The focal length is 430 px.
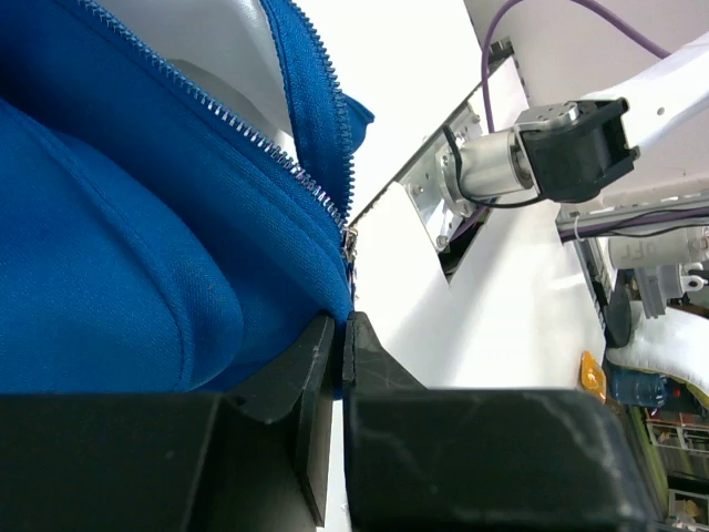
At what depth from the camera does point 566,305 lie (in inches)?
30.88

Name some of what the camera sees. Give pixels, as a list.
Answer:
- zipper slider (350, 242)

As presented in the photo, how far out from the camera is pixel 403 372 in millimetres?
89

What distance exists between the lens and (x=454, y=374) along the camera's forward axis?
0.46 m

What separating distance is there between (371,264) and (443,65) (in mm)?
315

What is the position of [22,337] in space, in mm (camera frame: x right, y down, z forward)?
(-92, 18, 118)

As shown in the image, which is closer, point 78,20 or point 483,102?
point 78,20

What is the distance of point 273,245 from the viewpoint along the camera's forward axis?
0.14 m

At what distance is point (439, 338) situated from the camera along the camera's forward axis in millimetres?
442

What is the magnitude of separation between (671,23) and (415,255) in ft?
1.74

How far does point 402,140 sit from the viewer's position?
442 mm

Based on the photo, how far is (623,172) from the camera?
1.246ft

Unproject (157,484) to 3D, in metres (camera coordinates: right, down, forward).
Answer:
(-0.014, 0.015, 0.031)

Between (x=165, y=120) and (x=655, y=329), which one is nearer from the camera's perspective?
(x=165, y=120)

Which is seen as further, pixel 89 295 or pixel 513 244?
pixel 513 244

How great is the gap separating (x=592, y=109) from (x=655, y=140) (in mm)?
67

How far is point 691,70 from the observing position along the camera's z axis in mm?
369

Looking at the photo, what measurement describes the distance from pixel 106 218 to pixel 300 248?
5.7 centimetres
